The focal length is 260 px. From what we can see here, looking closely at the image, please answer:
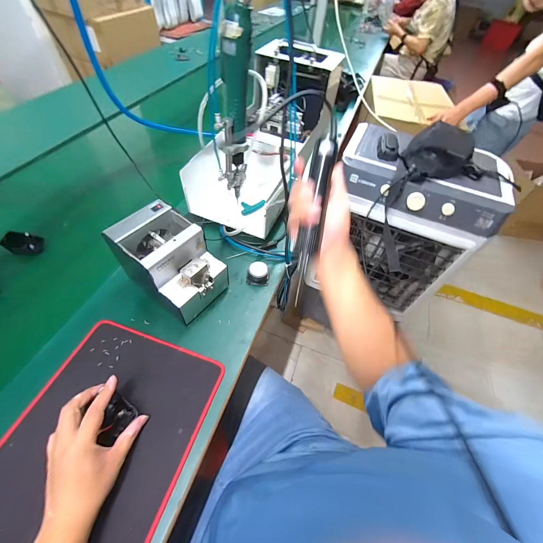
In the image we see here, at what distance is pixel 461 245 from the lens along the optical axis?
647 mm

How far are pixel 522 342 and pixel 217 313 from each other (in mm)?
1551

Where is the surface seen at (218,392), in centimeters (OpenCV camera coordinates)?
(-9.3, 21.1, 45.3)

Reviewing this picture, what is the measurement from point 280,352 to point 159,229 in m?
0.907

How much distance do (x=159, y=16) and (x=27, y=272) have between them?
1.994 metres

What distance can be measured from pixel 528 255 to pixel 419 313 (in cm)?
96.1

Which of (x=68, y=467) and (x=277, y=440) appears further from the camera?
(x=277, y=440)

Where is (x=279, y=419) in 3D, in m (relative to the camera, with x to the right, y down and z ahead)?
(0.018, 0.321, 0.562)

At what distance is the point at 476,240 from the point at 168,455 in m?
0.784

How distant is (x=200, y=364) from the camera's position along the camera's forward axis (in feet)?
1.545

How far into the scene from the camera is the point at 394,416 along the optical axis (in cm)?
32.0

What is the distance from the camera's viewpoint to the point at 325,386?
117.1 centimetres

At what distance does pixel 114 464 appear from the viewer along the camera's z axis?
1.140ft

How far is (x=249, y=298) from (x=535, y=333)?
154.3 centimetres

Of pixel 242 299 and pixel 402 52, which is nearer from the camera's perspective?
pixel 242 299

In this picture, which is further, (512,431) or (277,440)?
(277,440)

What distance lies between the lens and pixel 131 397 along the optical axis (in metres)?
0.430

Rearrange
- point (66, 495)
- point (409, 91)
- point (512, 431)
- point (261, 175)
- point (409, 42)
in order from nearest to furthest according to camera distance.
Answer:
point (512, 431) → point (66, 495) → point (261, 175) → point (409, 91) → point (409, 42)

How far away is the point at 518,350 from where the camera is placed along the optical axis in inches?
49.71

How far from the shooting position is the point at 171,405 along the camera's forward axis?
432mm

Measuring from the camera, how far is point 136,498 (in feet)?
1.172

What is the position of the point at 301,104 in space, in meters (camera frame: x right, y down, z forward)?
(0.085, -0.472, 0.734)

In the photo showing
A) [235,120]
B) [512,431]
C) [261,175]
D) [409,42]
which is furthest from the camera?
[409,42]
